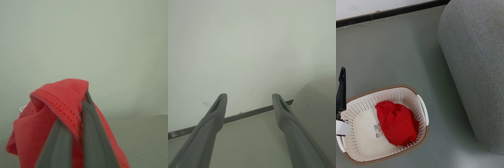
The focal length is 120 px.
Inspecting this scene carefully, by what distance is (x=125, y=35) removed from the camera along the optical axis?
1.939ft

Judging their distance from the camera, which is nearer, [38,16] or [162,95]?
[38,16]

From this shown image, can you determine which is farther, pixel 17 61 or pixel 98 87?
pixel 98 87

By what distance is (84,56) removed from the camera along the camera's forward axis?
22.74 inches

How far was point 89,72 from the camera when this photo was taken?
24.26 inches

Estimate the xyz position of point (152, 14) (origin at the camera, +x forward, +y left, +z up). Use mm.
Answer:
(587, -326, 328)

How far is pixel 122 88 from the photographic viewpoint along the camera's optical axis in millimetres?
711

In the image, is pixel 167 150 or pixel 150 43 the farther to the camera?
pixel 150 43

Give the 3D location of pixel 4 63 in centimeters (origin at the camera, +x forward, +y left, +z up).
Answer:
(49.1, 35.5, 9.6)

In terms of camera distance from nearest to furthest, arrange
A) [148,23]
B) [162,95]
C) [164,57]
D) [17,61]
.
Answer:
[17,61]
[148,23]
[164,57]
[162,95]

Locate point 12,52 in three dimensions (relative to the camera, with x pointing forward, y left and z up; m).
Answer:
(0.485, 0.310, 0.141)

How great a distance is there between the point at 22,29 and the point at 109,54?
16.13 inches

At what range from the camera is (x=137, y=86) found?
732 mm

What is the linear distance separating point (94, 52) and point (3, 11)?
409 millimetres

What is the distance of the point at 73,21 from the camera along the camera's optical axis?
50.5 centimetres

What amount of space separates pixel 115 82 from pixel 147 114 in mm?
404

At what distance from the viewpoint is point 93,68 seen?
61.5 centimetres

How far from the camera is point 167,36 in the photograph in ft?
2.114

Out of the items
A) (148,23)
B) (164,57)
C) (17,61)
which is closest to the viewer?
(17,61)

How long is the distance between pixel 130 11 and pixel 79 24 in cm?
23.9

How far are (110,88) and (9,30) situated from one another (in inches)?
22.24

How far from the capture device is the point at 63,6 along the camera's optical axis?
1.539 ft

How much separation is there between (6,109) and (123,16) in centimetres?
73.6
